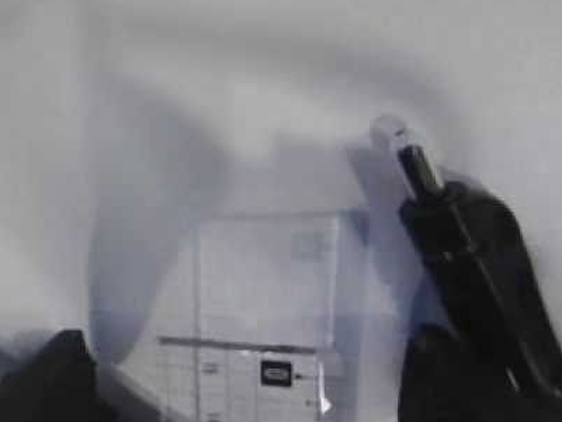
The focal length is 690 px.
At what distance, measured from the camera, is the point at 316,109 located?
0.365 feet

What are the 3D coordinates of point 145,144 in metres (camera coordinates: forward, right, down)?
(0.115, -0.023, -0.011)

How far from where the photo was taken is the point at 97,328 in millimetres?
127

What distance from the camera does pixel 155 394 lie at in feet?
0.43

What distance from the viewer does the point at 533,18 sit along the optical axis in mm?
105

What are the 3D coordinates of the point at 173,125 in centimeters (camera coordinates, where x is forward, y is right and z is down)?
(11.3, -1.8, -1.4)

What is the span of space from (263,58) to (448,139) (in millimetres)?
32

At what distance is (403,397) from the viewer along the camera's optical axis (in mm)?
117

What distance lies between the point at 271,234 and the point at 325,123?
2.1 centimetres

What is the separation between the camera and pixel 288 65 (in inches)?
4.30

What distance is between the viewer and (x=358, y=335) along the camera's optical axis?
12.5cm

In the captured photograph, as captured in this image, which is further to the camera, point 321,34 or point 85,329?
point 85,329

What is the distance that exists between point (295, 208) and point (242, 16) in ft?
0.11

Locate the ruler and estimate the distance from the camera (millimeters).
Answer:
(267, 357), 107 millimeters

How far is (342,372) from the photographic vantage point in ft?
0.42
